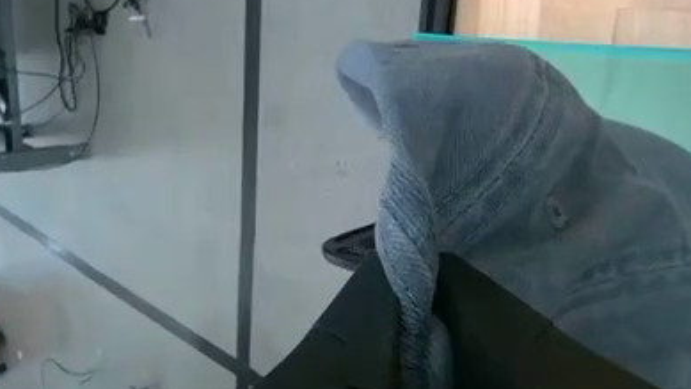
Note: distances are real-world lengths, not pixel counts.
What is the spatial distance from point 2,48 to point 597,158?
2.738 m

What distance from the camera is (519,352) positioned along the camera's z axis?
67mm

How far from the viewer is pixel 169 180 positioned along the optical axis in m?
2.208

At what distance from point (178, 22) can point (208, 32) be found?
0.172 metres

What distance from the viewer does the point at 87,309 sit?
283.0 centimetres

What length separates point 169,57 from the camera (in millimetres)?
2076

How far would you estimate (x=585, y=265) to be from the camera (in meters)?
0.126

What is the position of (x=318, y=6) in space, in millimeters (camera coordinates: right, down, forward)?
(-75, -532, 1603)

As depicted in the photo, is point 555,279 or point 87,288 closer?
point 555,279

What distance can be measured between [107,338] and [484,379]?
298.0 centimetres

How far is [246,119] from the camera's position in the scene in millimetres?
1877

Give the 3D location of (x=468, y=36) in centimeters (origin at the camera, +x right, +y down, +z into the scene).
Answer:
(9.0, -11.7, 41.8)

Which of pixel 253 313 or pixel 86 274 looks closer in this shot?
pixel 253 313

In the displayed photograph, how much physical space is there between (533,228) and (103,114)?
8.430ft

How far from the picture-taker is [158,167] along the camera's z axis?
2245mm

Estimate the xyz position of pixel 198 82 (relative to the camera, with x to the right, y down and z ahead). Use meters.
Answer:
(-0.515, -0.393, 2.004)

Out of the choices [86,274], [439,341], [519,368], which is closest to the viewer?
[519,368]

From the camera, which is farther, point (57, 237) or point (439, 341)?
point (57, 237)

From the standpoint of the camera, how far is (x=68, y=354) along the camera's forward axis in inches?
119.90

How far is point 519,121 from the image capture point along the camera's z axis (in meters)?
0.119

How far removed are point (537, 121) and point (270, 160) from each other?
1.742 meters

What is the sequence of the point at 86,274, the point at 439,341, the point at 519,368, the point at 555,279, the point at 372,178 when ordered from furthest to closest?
the point at 86,274, the point at 372,178, the point at 555,279, the point at 439,341, the point at 519,368
